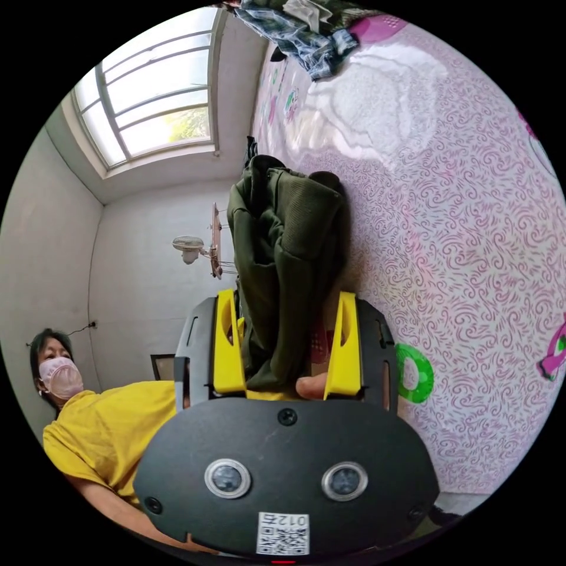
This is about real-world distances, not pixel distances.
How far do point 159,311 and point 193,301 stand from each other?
0.474 meters

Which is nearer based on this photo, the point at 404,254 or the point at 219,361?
the point at 219,361

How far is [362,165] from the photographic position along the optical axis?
0.120 meters

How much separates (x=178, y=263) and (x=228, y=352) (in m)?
2.180

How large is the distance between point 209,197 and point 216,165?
0.479 metres

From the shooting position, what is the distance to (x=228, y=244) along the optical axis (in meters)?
1.932

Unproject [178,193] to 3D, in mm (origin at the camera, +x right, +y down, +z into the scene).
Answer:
(-1554, -1400, 1893)

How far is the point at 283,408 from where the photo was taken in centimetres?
4.6

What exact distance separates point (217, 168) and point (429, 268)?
8.892 ft

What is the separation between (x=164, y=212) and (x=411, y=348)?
271.4 centimetres

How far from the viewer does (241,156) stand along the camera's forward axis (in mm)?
1763

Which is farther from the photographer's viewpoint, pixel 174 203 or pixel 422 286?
pixel 174 203

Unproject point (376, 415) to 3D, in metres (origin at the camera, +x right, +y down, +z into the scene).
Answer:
(0.032, 0.044, 0.042)

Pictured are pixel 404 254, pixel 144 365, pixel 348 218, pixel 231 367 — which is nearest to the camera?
pixel 231 367

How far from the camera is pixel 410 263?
9.1cm

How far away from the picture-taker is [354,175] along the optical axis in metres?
0.134

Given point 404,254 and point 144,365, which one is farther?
point 144,365

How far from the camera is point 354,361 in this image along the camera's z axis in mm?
68

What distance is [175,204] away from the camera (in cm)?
186.7

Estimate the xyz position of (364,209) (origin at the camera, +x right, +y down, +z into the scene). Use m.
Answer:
(0.073, -0.072, 0.131)

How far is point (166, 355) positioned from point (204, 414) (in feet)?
7.275

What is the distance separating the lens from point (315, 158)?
20.1 centimetres

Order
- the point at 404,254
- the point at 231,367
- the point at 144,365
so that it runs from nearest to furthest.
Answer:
the point at 231,367 → the point at 404,254 → the point at 144,365
